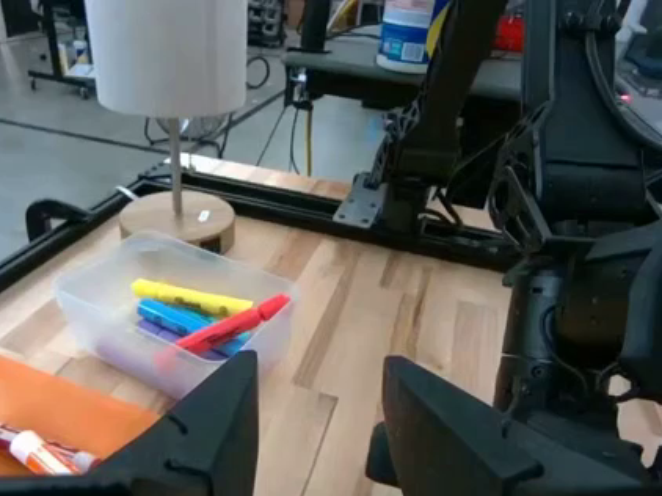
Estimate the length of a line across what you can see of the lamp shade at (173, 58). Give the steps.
Physical size ~ 14.3 cm
Edges: (93, 58), (245, 58)
Apparent size = 245 - 93 = 152 px
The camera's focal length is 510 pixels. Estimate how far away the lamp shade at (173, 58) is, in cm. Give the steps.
Distance from the camera = focal length * physical size / apparent size = 510 * 14.3 / 152 = 48.0 cm
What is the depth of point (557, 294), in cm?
26.2
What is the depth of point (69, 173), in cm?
281.1
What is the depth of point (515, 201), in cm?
28.2
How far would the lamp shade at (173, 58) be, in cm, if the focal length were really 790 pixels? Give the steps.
Distance from the camera = focal length * physical size / apparent size = 790 * 14.3 / 152 = 74.3 cm
